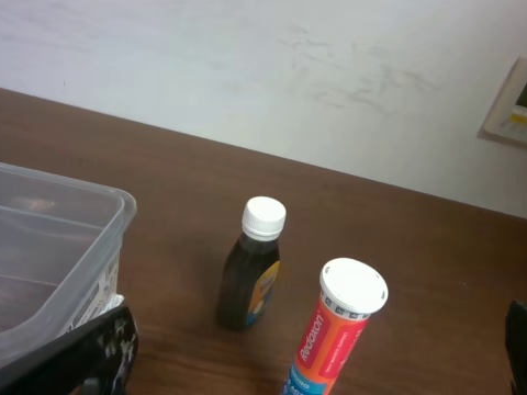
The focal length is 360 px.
Q: Which word, left or right, makes 'the dark bottle seen at (251, 264) is not to the ___ of the gripper' false from the camera's view?
[A] left [B] right
A: [A] left
Q: If the image were mirrored left to right before planning, on which side, left or right, would the container seen at (44, 221) appear?
[A] left [B] right
A: [B] right
Q: Nudging the container seen at (44, 221) so it sits further from the image's vertical centre line means moving it which way, right or left?
[A] left [B] right
A: [A] left
